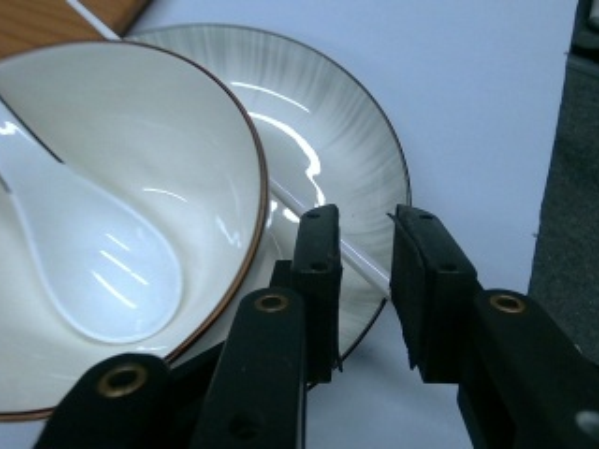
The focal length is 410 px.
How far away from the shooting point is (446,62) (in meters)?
0.224

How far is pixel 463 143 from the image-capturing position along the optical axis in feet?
0.670

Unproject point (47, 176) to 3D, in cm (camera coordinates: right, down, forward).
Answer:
(-8.4, -1.6, 14.2)

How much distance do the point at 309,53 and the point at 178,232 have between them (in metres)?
0.102

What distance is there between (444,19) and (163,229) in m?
0.200

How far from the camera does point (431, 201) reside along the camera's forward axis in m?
0.193

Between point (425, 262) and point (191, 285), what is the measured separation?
0.354ft

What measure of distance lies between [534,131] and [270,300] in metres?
0.196

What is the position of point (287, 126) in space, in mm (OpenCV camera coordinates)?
(-6, -48, 199)

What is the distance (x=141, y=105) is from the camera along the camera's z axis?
0.155 m

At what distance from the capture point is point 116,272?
0.153 metres

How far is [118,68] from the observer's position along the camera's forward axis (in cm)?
14.4

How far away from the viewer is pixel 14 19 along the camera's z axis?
0.240 meters

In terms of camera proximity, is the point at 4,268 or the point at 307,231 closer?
the point at 307,231

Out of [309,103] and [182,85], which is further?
[309,103]

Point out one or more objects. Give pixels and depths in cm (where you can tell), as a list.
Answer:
- thin white chopstick [345,247]
- plate [345,141]: 18.7 cm

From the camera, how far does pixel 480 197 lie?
193mm

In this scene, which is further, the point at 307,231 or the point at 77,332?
the point at 77,332
